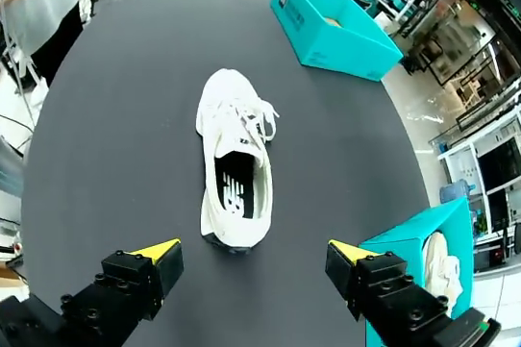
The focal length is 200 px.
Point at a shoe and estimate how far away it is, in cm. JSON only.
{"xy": [233, 120], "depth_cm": 24.3}
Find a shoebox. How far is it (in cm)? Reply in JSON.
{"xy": [354, 46], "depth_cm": 38.1}
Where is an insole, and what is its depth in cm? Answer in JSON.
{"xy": [235, 168], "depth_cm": 27.4}
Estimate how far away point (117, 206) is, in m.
0.253
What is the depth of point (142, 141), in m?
0.295
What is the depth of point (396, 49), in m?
0.407
